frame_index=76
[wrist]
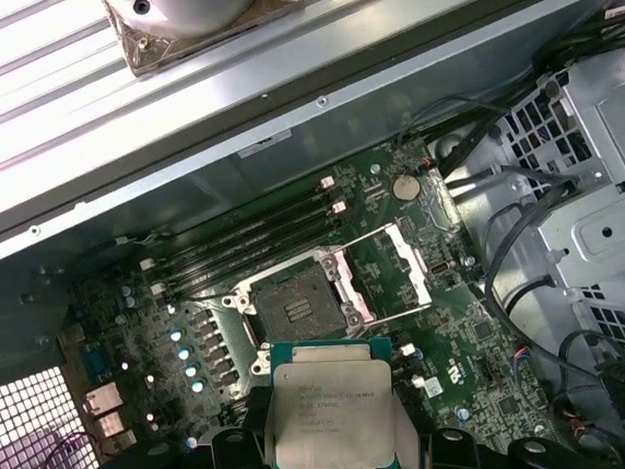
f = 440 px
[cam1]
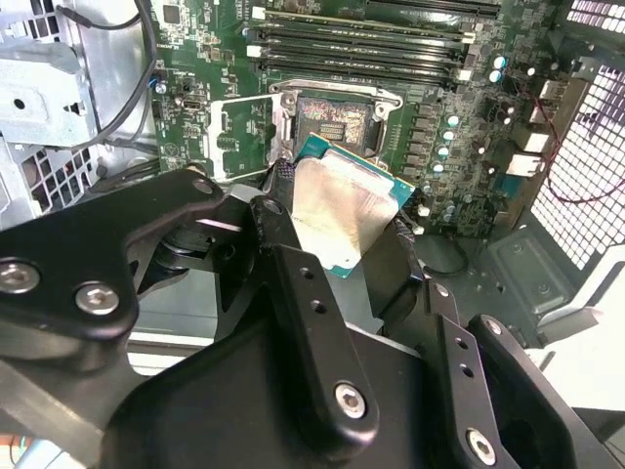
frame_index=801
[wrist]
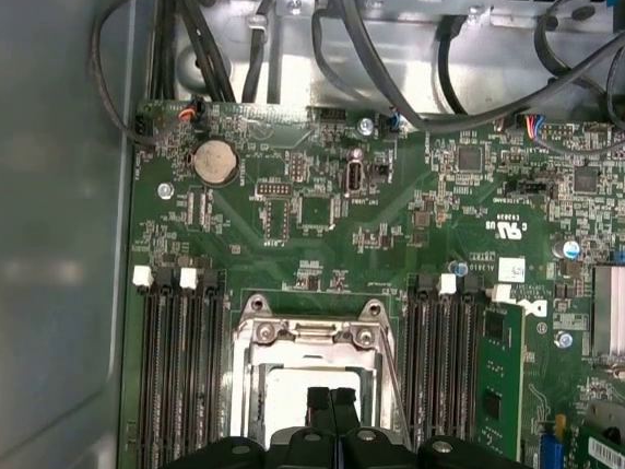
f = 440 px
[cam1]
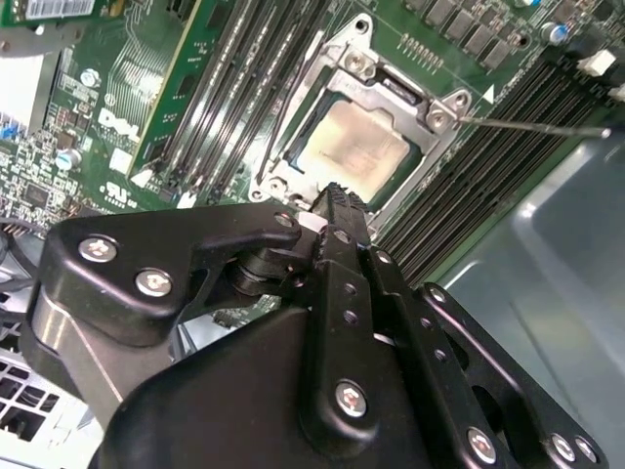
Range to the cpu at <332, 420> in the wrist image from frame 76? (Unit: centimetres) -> 15.4
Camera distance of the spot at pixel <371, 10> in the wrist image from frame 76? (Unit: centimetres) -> 37.0
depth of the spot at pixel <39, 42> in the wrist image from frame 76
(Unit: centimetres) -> 37.1
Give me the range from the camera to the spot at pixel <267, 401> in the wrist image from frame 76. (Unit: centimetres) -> 14.2
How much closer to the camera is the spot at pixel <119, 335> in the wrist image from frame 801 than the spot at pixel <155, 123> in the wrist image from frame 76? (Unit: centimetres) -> 16.5
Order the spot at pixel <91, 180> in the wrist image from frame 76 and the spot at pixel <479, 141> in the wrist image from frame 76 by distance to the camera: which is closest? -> spot at pixel <91, 180> in the wrist image from frame 76
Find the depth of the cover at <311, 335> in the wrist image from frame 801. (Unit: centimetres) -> 20.0
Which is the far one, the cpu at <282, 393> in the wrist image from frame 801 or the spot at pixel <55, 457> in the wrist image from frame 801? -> cpu at <282, 393> in the wrist image from frame 801
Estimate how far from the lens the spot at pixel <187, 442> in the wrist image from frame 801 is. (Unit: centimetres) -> 20.0
